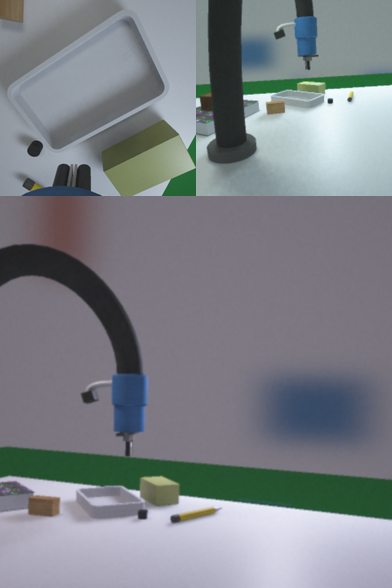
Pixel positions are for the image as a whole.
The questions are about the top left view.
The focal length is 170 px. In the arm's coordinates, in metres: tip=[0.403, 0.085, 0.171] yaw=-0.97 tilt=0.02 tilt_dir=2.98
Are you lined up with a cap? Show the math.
Cap: pixel (35, 148)
Spot straight below the gripper: (81, 117)
Offset right in the image ≈ -0.064 m
Offset up in the image ≈ -0.044 m
Image right, in the arm's axes = (cos(yaw), sin(yaw)) = (cos(-0.97), sin(-0.97)) = (0.565, -0.825)
Image up, in the arm's axes = (-sin(yaw), cos(yaw)) = (0.825, 0.565)
Move = offset right * image right + offset up * image up = -0.064 * (0.565, -0.825) + (-0.044) * (0.825, 0.565) = (-0.072, 0.028) m
Target = tip + move = (0.403, 0.085) + (-0.072, 0.028) = (0.331, 0.113) m
Distance to move = sqrt((-0.072)^2 + 0.028^2) = 0.077 m
Lined up (within 0.02 m)? 0.077 >= 0.02, so no
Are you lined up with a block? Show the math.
Block: pixel (146, 159)
Spot straight below the gripper: (81, 117)
Offset right in the image ≈ 0.081 m
Offset up in the image ≈ -0.036 m
Image right, in the arm's axes = (cos(yaw), sin(yaw)) = (cos(-0.97), sin(-0.97)) = (0.565, -0.825)
Image up, in the arm's axes = (-sin(yaw), cos(yaw)) = (0.825, 0.565)
Move = offset right * image right + offset up * image up = 0.081 * (0.565, -0.825) + (-0.036) * (0.825, 0.565) = (0.016, -0.087) m
Target = tip + move = (0.403, 0.085) + (0.016, -0.087) = (0.419, -0.002) m
Distance to move = sqrt(0.016^2 + (-0.087)^2) = 0.088 m
Lined up (within 0.02 m)? 0.088 >= 0.02, so no
